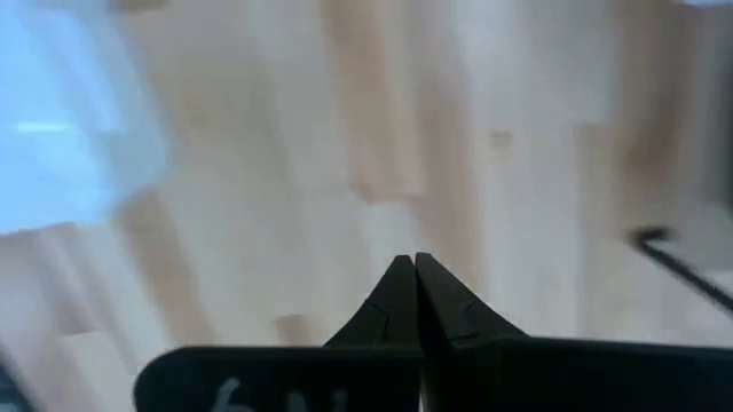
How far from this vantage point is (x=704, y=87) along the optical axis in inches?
9.26

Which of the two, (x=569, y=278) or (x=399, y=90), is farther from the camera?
(x=569, y=278)

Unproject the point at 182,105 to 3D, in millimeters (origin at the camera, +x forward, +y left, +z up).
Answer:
(243, 124, 67)

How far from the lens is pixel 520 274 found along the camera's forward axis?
0.941 ft

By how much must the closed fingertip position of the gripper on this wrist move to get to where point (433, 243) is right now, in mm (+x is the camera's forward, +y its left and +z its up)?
(169, -36, -8)

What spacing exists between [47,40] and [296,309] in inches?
9.55

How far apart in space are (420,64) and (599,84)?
11.6 cm

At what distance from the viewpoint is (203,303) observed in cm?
29.9

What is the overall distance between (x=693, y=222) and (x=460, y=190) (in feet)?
0.573

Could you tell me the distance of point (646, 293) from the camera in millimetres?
292

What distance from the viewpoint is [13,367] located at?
1.067 feet

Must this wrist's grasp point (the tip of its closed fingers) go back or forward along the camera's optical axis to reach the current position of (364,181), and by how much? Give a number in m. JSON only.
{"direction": "forward", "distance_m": 0.151}

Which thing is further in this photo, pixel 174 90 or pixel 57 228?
pixel 57 228

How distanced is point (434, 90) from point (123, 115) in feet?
0.674

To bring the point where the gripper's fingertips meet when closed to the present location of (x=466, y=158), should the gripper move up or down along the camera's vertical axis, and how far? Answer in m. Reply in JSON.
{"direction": "up", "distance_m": 0.052}

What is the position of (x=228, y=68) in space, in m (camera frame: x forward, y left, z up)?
(0.234, 0.090, 0.089)

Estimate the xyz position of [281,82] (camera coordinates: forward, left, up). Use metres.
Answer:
(0.237, 0.057, 0.080)

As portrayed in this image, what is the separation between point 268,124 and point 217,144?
0.039 m

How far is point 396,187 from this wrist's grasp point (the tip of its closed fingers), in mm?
157

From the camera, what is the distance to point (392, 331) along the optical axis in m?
0.062

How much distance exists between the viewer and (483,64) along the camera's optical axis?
233 mm

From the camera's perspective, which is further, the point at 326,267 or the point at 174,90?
the point at 326,267

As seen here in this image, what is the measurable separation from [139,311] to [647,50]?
0.413 m

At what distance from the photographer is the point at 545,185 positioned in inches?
10.30

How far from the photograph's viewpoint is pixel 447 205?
26.7 cm
